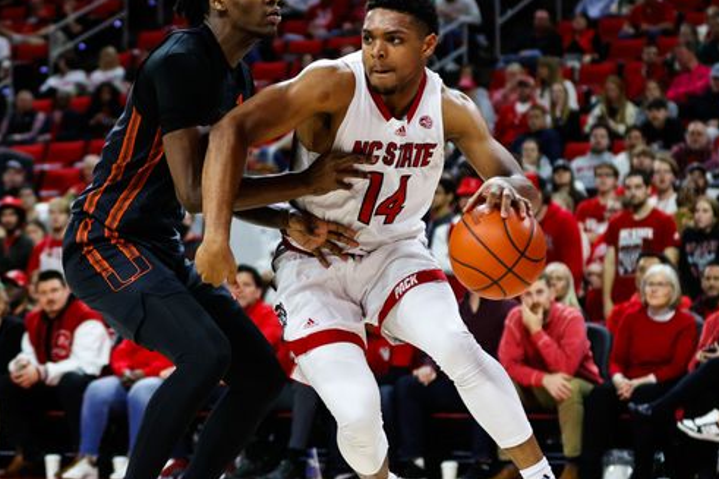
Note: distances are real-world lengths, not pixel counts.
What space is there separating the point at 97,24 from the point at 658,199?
993 cm

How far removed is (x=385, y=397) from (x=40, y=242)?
3.53 metres

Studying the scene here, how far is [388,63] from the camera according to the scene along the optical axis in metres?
4.35

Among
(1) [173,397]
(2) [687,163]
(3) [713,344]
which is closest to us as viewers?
(1) [173,397]

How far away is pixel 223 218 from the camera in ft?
13.6

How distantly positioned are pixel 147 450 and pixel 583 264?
6.36 meters

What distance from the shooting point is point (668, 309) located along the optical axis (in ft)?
29.7

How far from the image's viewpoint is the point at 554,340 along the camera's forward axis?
909 cm

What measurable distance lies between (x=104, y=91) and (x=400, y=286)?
12.1 meters

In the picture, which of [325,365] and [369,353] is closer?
[325,365]

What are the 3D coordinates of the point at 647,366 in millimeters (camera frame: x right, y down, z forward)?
(1570, 694, 9037)

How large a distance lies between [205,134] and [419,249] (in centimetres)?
68

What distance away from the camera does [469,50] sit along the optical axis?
1538 cm

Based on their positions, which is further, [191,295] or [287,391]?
[287,391]

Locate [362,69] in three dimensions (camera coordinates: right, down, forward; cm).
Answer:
(1, -45, 442)

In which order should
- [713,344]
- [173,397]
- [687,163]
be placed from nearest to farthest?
[173,397] < [713,344] < [687,163]

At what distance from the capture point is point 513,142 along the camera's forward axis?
499 inches

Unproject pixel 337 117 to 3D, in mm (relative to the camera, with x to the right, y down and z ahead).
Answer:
(-58, -322, 4391)

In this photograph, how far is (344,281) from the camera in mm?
4530

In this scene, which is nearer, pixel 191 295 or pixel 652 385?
pixel 191 295

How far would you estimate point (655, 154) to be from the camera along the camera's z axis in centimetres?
1075

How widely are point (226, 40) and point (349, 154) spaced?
1.69ft

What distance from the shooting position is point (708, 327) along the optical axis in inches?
357
